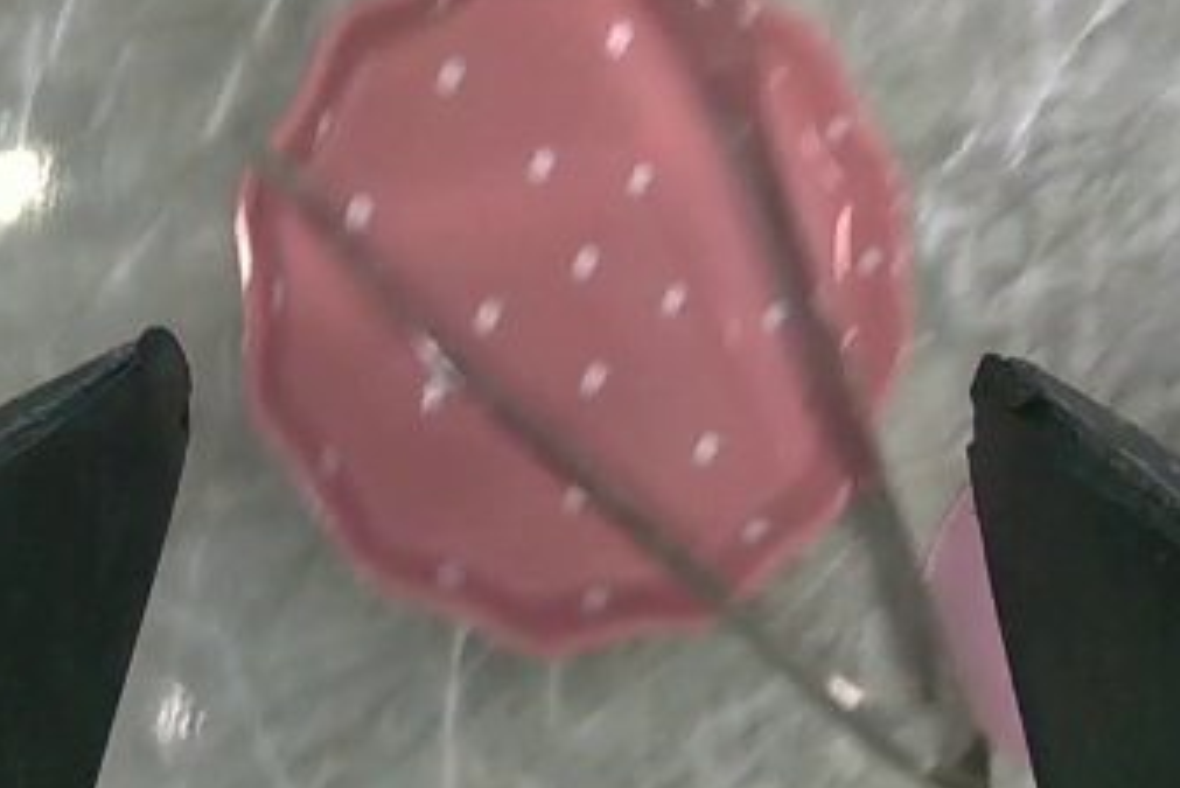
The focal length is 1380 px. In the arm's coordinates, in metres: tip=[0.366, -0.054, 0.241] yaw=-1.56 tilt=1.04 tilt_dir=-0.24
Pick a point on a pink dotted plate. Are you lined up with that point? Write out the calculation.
Pink dotted plate: at (498, 120)
Spot straight below the gripper: (271, 366)
Gap right in the image ~ 0.060 m
Gap up in the image ~ 0.067 m
Image right, in the arm's axes = (cos(yaw), sin(yaw)) = (cos(-1.56), sin(-1.56)) = (0.011, -1.000)
Image up, in the arm's axes = (-sin(yaw), cos(yaw)) = (1.000, 0.011)
Move = gap right * image right + gap up * image up = 0.060 * (0.011, -1.000) + 0.067 * (1.000, 0.011) = (0.068, -0.059) m
Goal = tip + move = (0.366, -0.054) + (0.068, -0.059) = (0.434, -0.113) m
Length of the move = sqrt(0.068**2 + (-0.059)**2) = 0.090 m
Lined up (within 0.02 m)? 0.090 >= 0.02, so no
